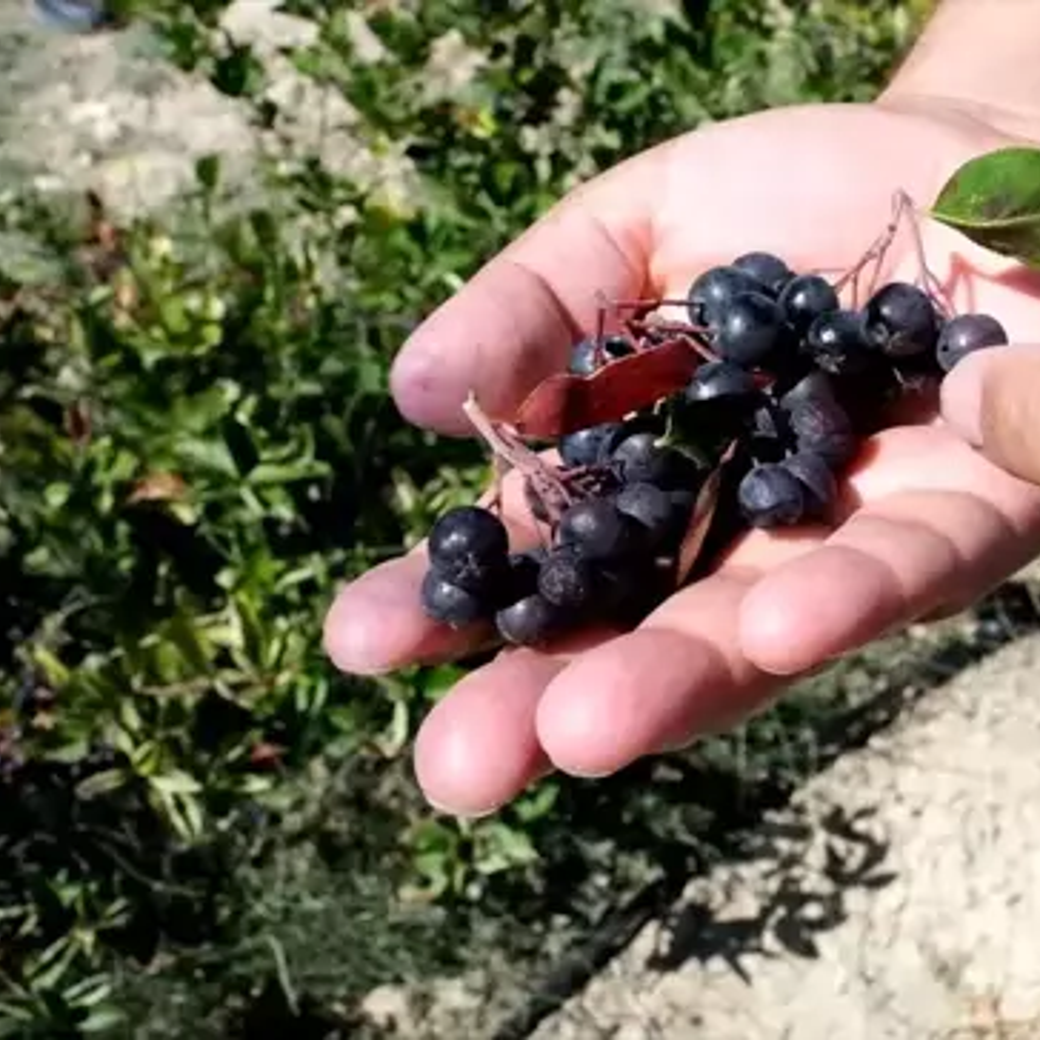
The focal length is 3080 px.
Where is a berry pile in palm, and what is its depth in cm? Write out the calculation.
Location: (687, 441)
Opposite edges: (424, 607), (932, 287)
Apparent size = √((932 - 424)² + (607 - 287)²) = 600 px
Physical size ≈ 10.4 cm
Depth = focal length · physical size / apparent size = 3080 · 10.4 / 600 = 53.4 cm
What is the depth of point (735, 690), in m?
0.480
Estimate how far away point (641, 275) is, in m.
0.567
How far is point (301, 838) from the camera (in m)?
0.689
